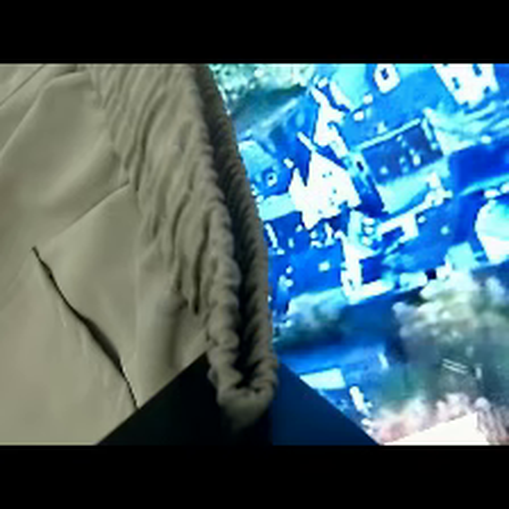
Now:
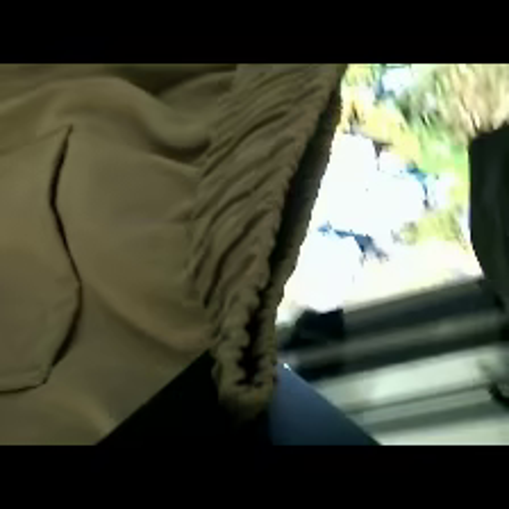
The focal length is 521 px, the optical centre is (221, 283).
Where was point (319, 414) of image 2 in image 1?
on the gripper
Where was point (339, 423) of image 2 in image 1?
on the gripper
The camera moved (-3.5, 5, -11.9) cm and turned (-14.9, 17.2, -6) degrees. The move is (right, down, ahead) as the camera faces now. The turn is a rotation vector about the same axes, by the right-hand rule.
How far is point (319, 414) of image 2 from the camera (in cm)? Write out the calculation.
Match in image 1: it moves with the camera, so can't triangulate
Estimated depth ≈ 11.8 cm
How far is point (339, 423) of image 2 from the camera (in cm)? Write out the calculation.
Match in image 1: it moves with the camera, so can't triangulate
Estimated depth ≈ 11.4 cm
